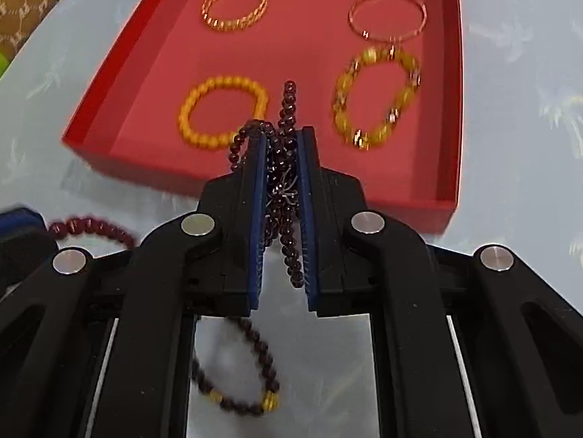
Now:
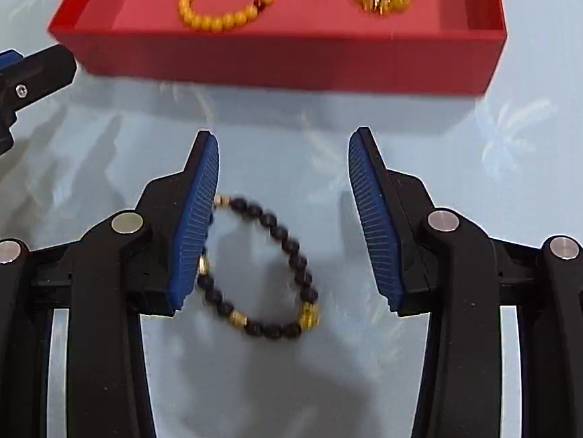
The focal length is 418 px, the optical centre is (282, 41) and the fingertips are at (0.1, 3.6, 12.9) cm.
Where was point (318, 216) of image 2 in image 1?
[286, 325]
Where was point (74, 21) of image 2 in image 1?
[85, 133]
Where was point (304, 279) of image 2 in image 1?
[269, 373]
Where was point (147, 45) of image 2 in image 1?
[149, 160]
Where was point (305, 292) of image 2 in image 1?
[269, 383]
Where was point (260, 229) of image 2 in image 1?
[236, 333]
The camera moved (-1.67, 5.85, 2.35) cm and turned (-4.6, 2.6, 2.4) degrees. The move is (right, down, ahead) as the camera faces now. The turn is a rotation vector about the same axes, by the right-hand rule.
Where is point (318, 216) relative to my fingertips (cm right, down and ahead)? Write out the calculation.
In image 1: (286, 325)
Lens distortion: too large to triangulate
Estimated depth ≈ 17.4 cm
Right of the camera ≈ 1.6 cm
Down from the camera ≈ 7.8 cm
Offset = (right, down, depth) - fingertips = (1.6, 7.8, 17.4) - (0.1, 3.6, 12.9) = (1.5, 4.2, 4.5) cm
Between the fingers? no
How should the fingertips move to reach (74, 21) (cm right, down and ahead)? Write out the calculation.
In image 1: (85, 133)
Lens distortion: too large to triangulate
Estimated depth ≈ 23.6 cm
Right of the camera ≈ -12.9 cm
Down from the camera ≈ -1.2 cm
Offset = (right, down, depth) - fingertips = (-12.9, -1.2, 23.6) - (0.1, 3.6, 12.9) = (-13.0, -4.8, 10.7) cm
Between the fingers? no
